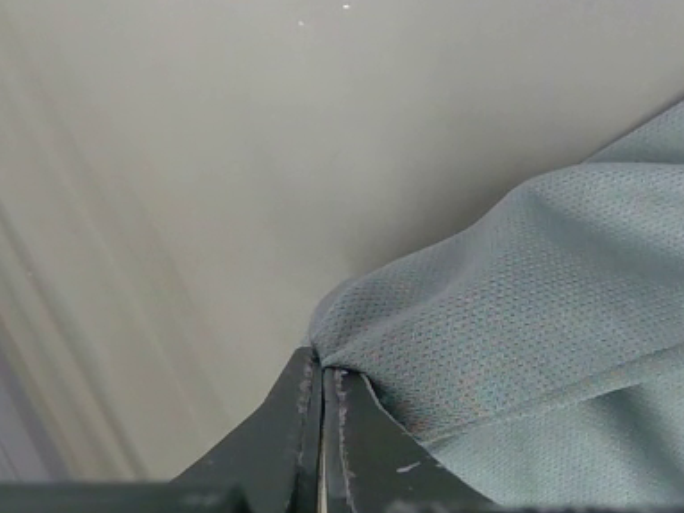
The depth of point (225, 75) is two hundred twenty millimetres.
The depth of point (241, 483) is seventy-eight millimetres.
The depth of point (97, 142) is two hundred thirty-seven millimetres.
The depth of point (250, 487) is seventy-seven millimetres.
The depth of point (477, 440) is one hundred ninety-two millimetres.
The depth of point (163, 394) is two hundred thirty-nine millimetres.
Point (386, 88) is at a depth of two hundred four millimetres.
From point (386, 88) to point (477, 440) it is one hundred three millimetres.
